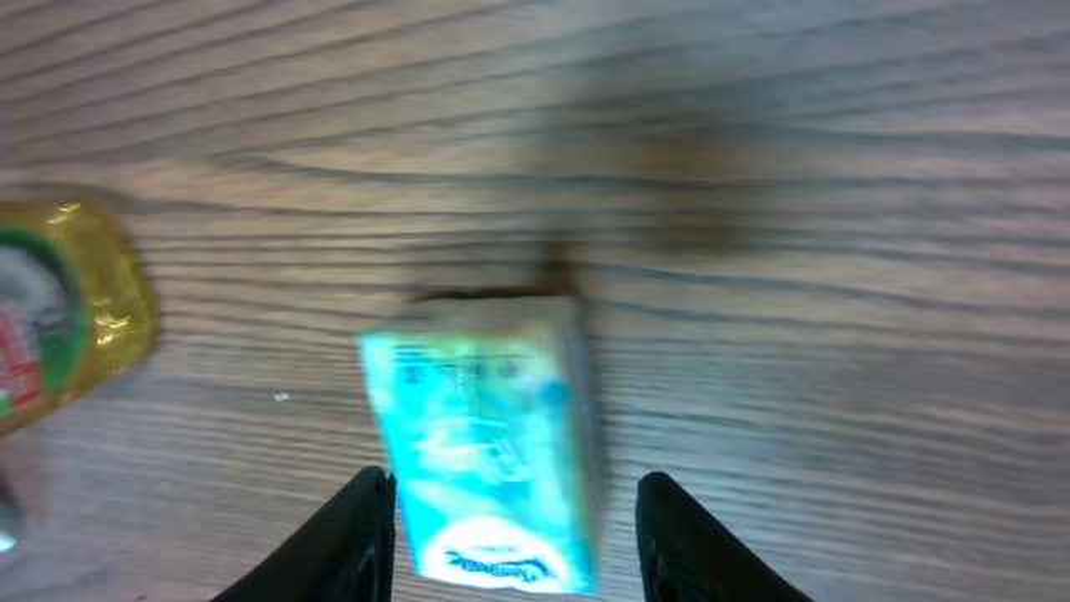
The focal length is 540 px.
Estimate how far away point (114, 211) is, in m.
0.169
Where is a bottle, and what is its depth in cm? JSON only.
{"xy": [79, 316], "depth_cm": 15.5}
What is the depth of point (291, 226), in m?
0.155
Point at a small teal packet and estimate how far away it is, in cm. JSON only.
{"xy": [473, 362], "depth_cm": 11.3}
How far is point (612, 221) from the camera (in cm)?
13.4
